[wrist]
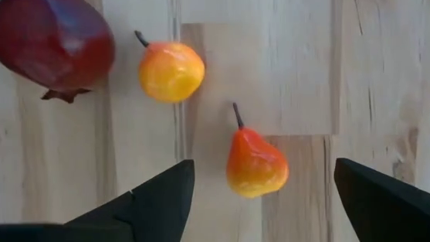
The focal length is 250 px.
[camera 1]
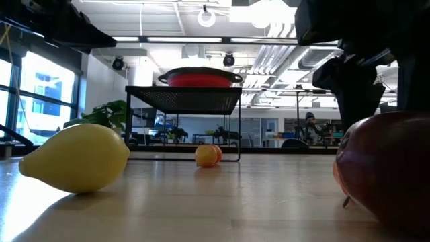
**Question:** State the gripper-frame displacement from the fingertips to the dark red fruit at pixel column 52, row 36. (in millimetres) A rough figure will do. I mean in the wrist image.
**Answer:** Reaching the dark red fruit at pixel column 52, row 36 means the fingers travel 90 millimeters left, 54 millimeters up and 11 millimeters forward.

